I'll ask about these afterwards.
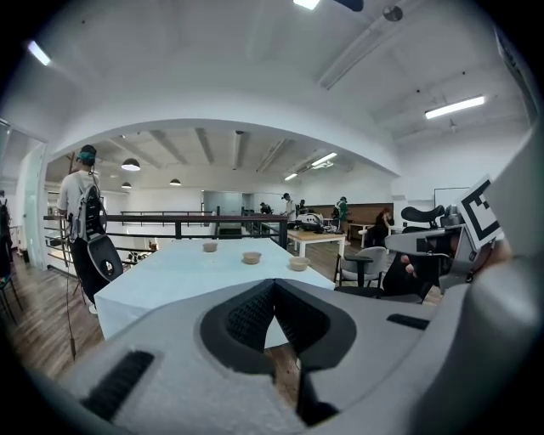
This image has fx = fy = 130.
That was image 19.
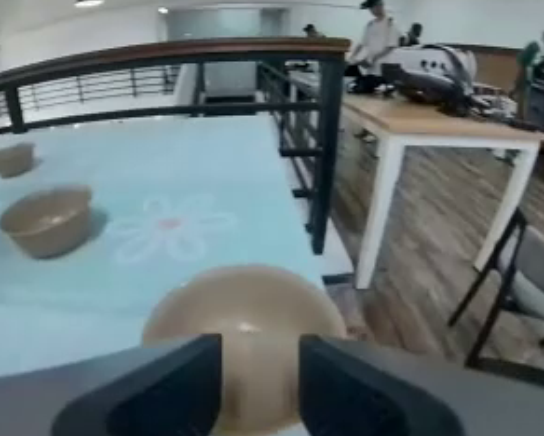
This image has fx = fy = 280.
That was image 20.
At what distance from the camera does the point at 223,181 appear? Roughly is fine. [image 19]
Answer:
5.7 metres
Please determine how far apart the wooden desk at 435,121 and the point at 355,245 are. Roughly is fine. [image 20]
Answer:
0.9 metres
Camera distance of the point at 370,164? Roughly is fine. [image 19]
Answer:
2.3 metres
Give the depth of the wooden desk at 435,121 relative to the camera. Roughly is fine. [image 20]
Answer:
0.9 metres
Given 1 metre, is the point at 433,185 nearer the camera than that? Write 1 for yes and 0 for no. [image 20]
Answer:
0
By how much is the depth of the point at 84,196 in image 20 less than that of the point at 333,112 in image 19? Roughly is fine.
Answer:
1.5 metres
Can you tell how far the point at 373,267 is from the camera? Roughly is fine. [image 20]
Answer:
1.2 metres
